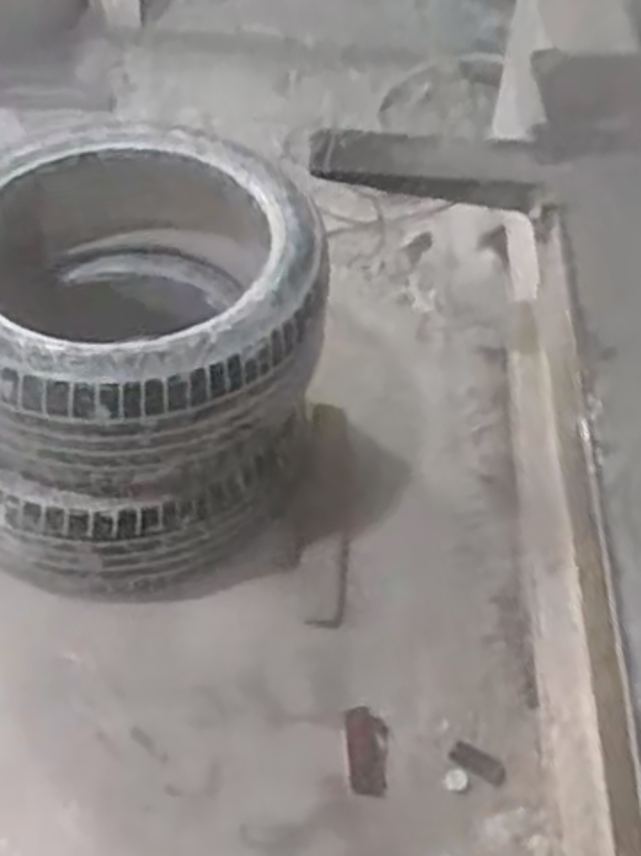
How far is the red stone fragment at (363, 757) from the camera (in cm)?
158.9
